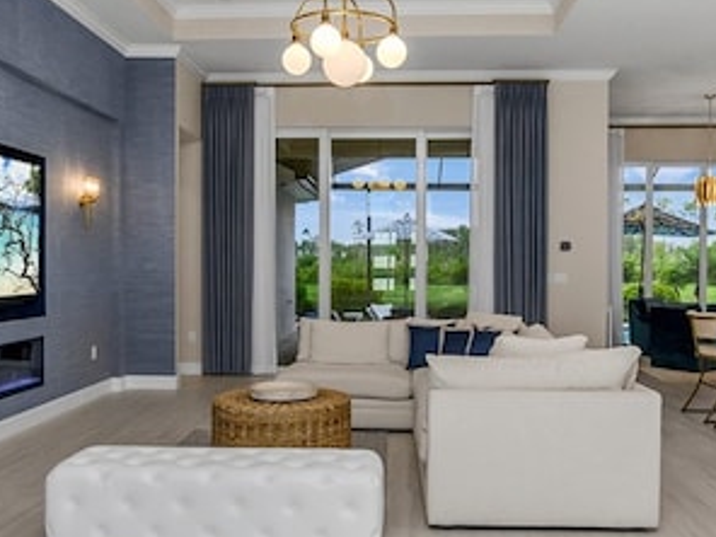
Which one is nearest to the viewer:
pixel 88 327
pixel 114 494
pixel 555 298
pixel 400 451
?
pixel 114 494

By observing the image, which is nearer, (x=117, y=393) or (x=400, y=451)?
(x=400, y=451)

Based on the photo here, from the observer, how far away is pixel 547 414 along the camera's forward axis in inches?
134

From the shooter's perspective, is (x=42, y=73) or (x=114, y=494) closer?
(x=114, y=494)

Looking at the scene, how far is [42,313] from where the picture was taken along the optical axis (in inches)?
224

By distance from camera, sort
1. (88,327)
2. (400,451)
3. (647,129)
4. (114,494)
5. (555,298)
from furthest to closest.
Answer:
(647,129)
(555,298)
(88,327)
(400,451)
(114,494)

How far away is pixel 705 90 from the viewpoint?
847cm

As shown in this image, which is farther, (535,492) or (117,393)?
(117,393)

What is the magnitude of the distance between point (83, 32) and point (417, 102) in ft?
11.2

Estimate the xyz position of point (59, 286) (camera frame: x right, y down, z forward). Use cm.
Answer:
(-236, 14, 599)

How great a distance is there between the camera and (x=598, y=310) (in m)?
7.66

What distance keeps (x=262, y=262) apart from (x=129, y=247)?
1.48 meters

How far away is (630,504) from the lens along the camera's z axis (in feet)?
11.2

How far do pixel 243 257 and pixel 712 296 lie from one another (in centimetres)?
650

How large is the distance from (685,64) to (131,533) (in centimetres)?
672

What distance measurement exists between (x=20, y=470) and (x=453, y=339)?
2937 mm

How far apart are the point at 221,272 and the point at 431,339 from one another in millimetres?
3194

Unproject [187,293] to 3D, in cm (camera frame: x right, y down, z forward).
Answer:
(-183, 27, 809)

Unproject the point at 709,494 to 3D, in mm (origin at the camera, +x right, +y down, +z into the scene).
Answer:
(1896, 1218, 4010)

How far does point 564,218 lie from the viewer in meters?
7.76

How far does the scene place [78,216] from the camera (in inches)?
248

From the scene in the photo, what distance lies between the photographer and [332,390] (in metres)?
4.72

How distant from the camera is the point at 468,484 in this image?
344 cm
